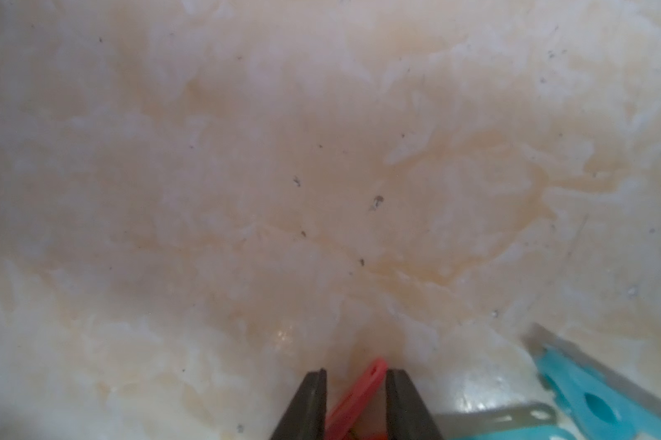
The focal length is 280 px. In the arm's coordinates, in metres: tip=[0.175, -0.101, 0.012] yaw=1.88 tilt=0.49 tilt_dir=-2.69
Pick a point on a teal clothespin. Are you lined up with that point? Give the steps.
Teal clothespin: pixel (610, 418)
Going straight down, the gripper lands at: (355, 373)
Gap right in the picture ≈ 0.079 m
Gap up in the picture ≈ -0.005 m
Picture right, in the arm's axes = (cos(yaw), sin(yaw)) = (cos(1.88), sin(1.88)) = (-0.304, 0.953)
Picture up, in the arm's axes = (-sin(yaw), cos(yaw)) = (-0.953, -0.304)
Move = gap right × picture right + gap up × picture up = 0.079 × (-0.304, 0.953) + (-0.005) × (-0.953, -0.304) = (-0.019, 0.077) m
Target = tip + move = (0.175, -0.101) + (-0.019, 0.077) = (0.156, -0.024) m
Distance to move = √((-0.019)² + 0.077²) = 0.079 m
Lined up (within 0.02 m)? 0.079 ≥ 0.02, so no
